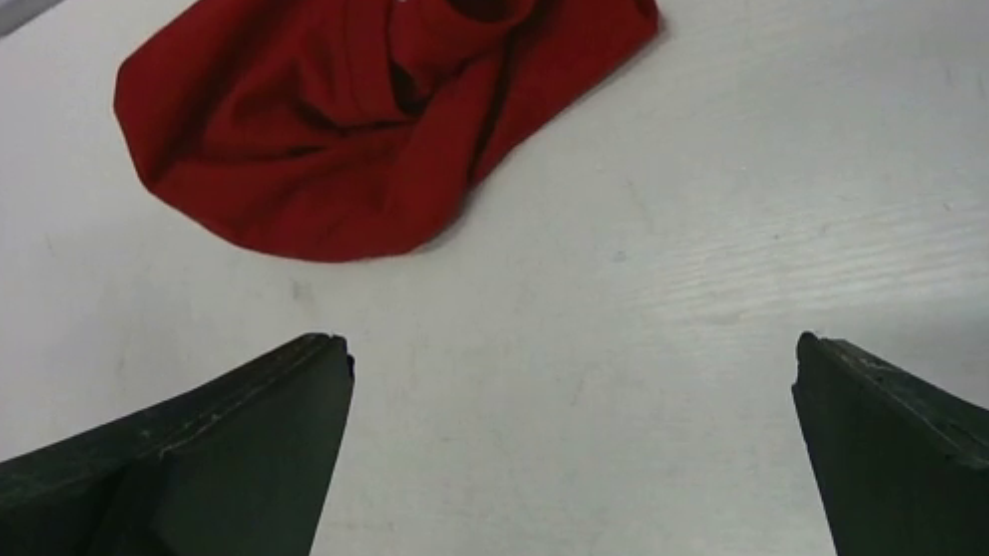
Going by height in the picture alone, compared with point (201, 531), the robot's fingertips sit higher.
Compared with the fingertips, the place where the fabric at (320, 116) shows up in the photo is higher.
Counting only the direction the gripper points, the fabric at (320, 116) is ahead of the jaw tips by 19.2 cm.
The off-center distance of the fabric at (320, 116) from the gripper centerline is 11.7 cm to the left.
